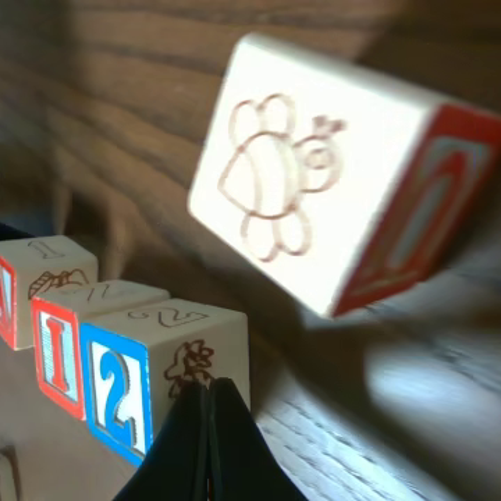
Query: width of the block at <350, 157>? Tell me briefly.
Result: I'd say 2.8 cm.
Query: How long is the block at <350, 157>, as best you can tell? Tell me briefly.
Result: 3.9 cm, roughly.
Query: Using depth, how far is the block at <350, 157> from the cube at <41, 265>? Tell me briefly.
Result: I get 11.8 cm.
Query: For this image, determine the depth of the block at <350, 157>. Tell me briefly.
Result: The depth is 5.0 cm.
